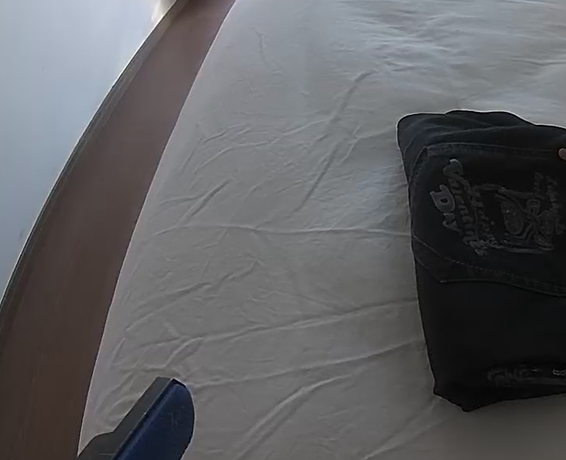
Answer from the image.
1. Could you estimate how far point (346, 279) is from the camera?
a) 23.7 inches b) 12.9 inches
b)
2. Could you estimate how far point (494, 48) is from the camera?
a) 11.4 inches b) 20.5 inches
b)
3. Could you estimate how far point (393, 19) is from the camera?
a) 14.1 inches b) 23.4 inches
b)
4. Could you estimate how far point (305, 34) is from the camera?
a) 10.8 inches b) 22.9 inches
b)
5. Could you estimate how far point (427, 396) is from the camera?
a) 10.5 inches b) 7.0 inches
a)
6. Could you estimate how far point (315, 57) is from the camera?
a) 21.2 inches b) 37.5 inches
a)
